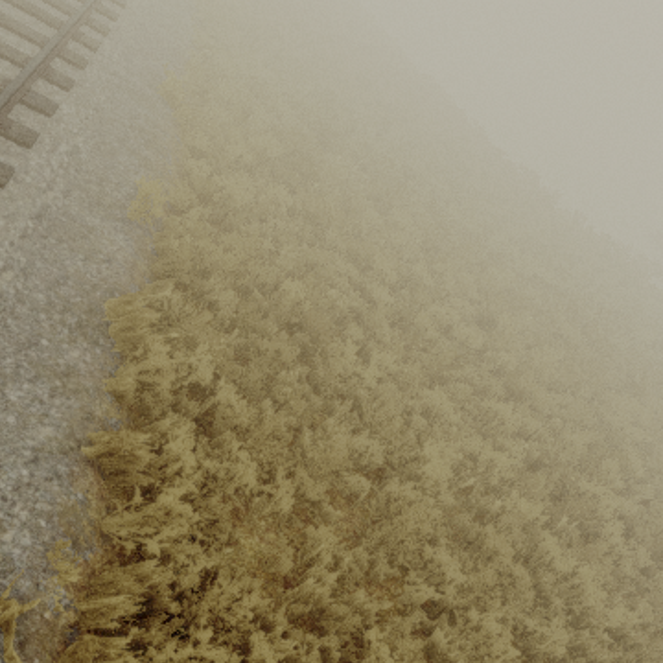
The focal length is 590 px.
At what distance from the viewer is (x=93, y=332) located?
5.58m

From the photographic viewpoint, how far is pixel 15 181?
6433mm

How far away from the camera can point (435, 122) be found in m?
26.8

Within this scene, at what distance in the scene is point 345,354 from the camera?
8.40m

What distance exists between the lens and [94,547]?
4157 millimetres

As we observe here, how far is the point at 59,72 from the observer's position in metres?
8.99

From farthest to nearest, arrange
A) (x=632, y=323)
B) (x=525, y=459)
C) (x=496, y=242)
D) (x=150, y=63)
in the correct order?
(x=632, y=323) → (x=496, y=242) → (x=150, y=63) → (x=525, y=459)

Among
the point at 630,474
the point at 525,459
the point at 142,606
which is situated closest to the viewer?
the point at 142,606

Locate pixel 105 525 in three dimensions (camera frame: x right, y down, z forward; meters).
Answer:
(-1.81, 1.56, 4.37)

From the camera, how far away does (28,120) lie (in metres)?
7.55

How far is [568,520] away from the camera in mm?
8737

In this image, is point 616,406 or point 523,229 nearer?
point 616,406

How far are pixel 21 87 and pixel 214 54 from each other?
340 inches

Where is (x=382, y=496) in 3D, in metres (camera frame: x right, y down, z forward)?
(0.55, 1.87, 6.48)

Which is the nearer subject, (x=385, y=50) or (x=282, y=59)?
(x=282, y=59)

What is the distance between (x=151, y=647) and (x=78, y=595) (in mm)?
696

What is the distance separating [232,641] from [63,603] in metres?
1.32

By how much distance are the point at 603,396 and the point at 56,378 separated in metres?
11.9

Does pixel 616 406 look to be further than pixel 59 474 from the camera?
Yes

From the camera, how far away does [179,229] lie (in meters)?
8.35

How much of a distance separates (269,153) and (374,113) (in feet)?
31.4

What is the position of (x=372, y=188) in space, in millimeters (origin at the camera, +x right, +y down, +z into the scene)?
(882, -3219, 14882)

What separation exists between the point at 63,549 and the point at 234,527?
74.7 inches
